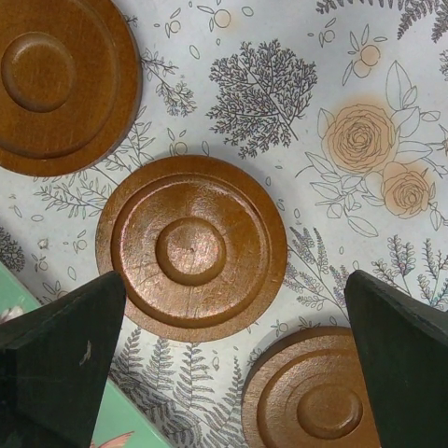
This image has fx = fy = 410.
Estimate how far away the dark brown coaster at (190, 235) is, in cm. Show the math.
True span ≈ 11.0 cm
Opposite edges: (143, 166), (242, 329)
Span in pixels = √((242 - 143)² + (329 - 166)²) = 191 px
Depth = focal length × true span / span in pixels = 410 × 11.0 / 191 = 23.6 cm
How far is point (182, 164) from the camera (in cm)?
22.0
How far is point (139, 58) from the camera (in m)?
0.213
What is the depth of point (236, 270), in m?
0.234
